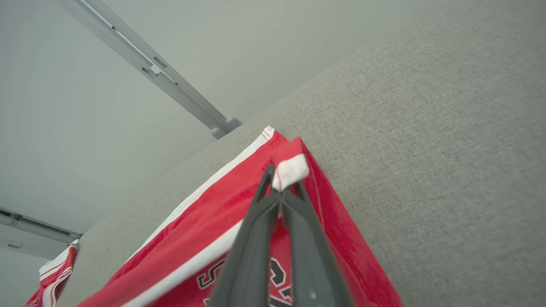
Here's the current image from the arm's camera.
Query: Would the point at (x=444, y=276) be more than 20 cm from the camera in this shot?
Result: no
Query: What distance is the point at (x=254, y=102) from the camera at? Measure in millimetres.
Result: roughly 683 mm
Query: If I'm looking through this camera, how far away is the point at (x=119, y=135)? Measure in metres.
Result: roughly 0.713 m
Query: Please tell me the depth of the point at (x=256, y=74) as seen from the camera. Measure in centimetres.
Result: roughly 61.9 cm
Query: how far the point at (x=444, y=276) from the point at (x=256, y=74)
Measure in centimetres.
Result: roughly 60.6 cm
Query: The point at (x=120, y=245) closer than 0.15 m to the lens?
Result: no
